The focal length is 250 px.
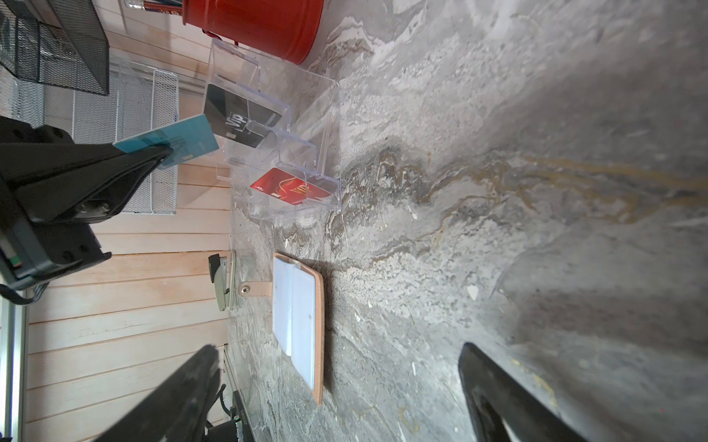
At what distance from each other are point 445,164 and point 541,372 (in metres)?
0.088

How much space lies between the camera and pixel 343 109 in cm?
20.7

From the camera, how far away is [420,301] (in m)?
0.137

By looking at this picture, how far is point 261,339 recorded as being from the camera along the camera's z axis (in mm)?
408

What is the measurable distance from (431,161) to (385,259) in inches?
2.52

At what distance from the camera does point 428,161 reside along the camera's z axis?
0.134 metres

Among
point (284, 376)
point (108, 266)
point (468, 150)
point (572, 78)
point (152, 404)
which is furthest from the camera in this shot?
point (108, 266)

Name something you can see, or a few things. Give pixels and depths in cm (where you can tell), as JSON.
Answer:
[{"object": "slotted black card", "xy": [237, 122], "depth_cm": 21.9}, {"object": "acrylic rack", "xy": [325, 114]}, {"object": "teal card", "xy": [192, 132], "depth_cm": 17.6}]

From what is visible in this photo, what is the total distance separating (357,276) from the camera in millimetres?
186

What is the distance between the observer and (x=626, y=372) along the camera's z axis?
0.240 ft

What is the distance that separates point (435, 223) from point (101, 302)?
2.776ft

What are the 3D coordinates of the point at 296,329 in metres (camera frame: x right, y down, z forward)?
(-0.042, 0.108, 0.255)

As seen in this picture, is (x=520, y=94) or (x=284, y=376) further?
(x=284, y=376)

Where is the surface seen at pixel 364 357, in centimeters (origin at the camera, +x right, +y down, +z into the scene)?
(1.9, 9.5, 17.8)

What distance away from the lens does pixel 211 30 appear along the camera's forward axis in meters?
0.238

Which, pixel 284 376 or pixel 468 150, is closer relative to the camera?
pixel 468 150

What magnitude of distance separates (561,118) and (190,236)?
2.713 feet

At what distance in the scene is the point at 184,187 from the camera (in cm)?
72.4
